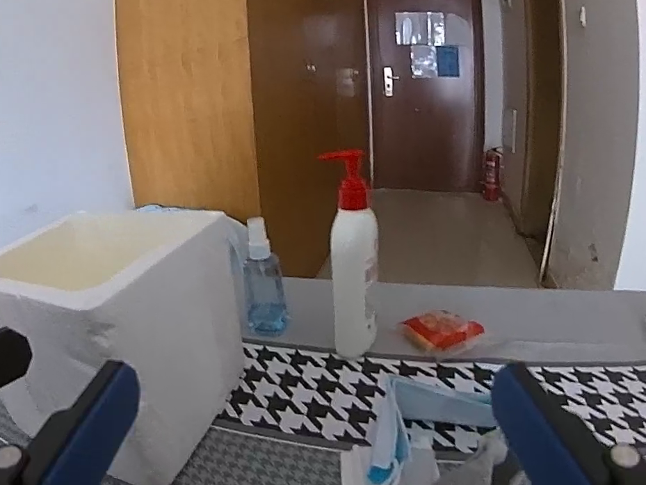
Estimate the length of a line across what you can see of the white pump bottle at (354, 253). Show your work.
Real size ≈ 4.5 cm
Edge pixels: (329, 256), (378, 252)
Apparent size = sqrt((378 - 329)^2 + (256 - 252)^2) = 49 px
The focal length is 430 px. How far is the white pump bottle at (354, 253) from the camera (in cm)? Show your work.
Distance = focal length * real size / apparent size = 430 * 4.5 / 49 = 39.5 cm
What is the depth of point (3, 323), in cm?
23.3
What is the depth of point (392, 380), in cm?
31.0
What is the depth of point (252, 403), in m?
0.361
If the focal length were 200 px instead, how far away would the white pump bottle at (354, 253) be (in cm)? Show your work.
Distance = focal length * real size / apparent size = 200 * 4.5 / 49 = 18.4 cm
